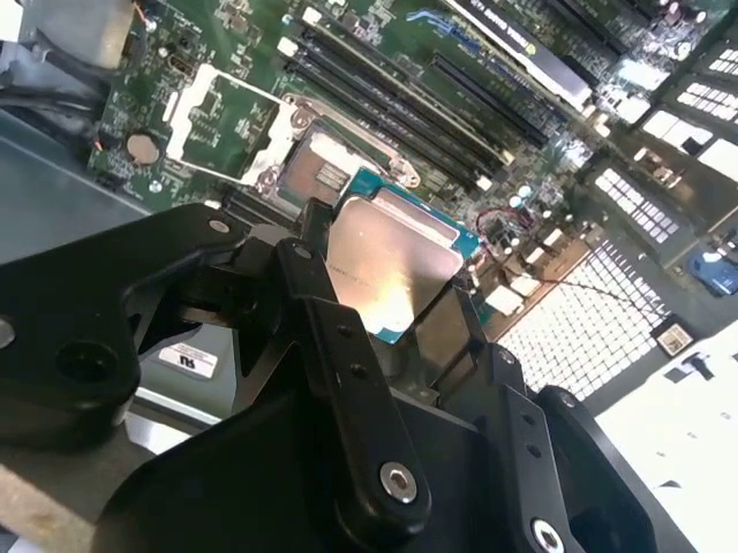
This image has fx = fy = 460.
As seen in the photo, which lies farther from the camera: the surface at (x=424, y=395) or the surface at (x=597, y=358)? The surface at (x=597, y=358).
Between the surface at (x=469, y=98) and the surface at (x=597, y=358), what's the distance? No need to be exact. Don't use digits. Seventeen centimetres.
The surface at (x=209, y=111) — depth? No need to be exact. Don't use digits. Twenty-nine centimetres.
